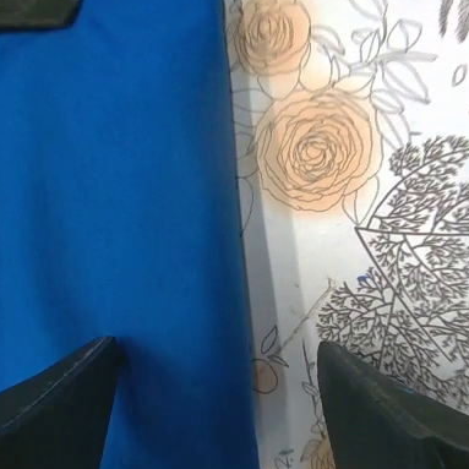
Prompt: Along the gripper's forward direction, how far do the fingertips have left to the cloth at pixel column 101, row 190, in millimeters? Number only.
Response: 46

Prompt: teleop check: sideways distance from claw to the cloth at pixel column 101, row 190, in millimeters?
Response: left by 39

